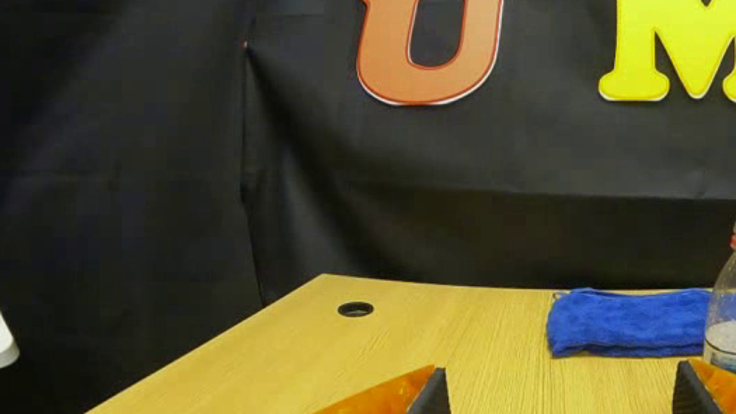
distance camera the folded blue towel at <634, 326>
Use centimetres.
43.4
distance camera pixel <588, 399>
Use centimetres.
35.9
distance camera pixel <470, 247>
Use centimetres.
70.9
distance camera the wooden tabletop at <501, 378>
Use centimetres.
42.9
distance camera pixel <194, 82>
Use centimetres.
80.8
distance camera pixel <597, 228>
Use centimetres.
59.7
